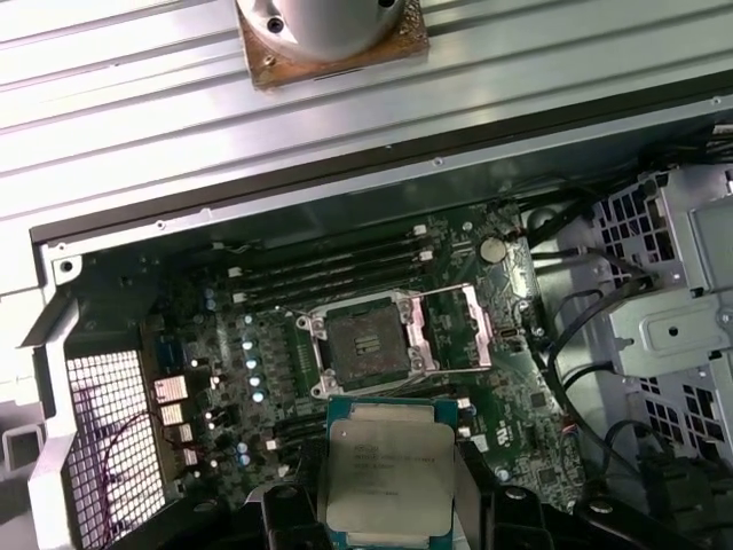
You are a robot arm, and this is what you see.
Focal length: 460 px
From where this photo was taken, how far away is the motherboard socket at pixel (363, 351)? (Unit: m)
Roughly 0.359 meters.
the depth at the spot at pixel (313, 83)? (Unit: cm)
Roughly 39.9 centimeters.
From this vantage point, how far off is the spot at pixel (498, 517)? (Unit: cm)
Roughly 10.1 centimeters.
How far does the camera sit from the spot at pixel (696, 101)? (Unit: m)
Roughly 0.216 meters.
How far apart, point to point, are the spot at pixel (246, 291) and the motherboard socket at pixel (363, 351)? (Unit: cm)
Roughly 10.3 centimeters.
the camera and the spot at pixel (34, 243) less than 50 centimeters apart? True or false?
True.
